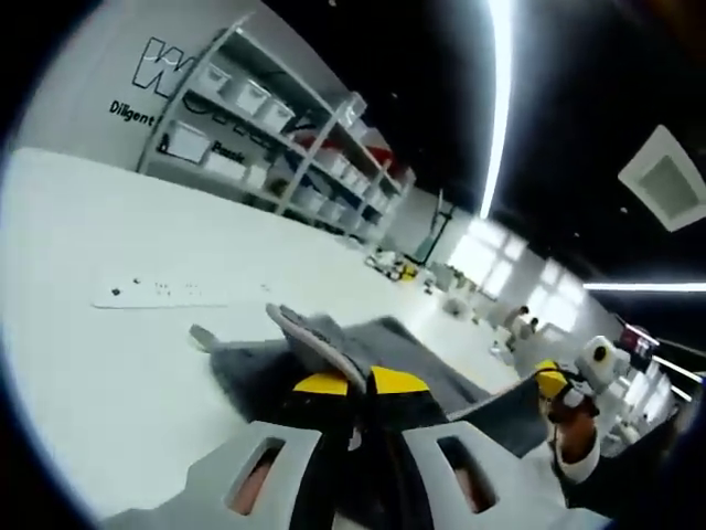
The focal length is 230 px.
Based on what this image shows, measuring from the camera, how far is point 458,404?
0.968ft

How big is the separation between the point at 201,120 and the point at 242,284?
226.4 cm

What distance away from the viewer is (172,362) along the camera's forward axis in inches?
5.14

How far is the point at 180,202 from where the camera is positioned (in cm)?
43.4

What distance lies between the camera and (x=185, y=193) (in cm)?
51.7

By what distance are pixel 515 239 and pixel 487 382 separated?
18.307 feet

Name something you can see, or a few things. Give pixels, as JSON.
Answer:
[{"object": "grey towel", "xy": [364, 353]}, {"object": "white desk", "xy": [120, 353]}]

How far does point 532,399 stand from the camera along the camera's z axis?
19.9 centimetres

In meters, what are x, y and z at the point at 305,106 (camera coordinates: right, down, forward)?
(-0.581, -1.770, 2.136)

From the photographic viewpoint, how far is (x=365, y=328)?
39.3 centimetres

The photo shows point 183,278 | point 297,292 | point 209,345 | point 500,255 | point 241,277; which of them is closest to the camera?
point 209,345

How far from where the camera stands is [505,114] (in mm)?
1551

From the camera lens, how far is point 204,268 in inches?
11.13

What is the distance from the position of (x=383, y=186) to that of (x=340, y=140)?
1.61m

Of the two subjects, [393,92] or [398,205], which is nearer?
[393,92]

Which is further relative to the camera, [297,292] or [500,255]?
[500,255]

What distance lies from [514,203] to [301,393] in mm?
5266

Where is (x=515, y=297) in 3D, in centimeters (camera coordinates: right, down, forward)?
(373.4, 73.6, 462.4)
